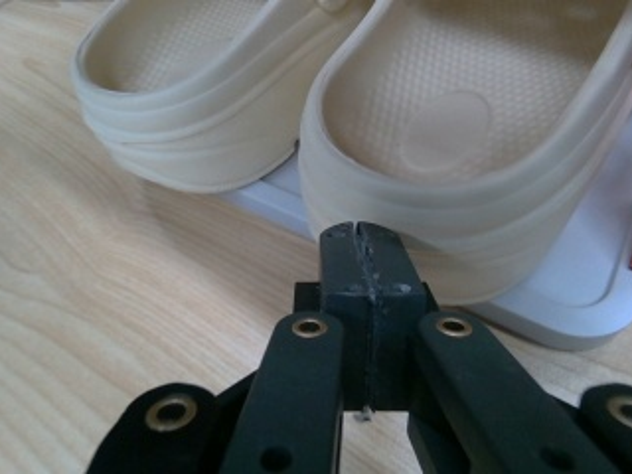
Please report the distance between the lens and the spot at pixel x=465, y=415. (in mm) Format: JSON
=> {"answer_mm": 55}
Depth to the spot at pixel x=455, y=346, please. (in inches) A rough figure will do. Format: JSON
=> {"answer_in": 3}
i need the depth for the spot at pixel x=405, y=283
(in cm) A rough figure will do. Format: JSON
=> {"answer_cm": 8}
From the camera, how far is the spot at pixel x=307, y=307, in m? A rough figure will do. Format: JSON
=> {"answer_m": 0.09}
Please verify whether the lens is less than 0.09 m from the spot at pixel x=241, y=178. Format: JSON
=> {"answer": false}
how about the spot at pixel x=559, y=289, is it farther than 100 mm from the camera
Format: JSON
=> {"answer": true}
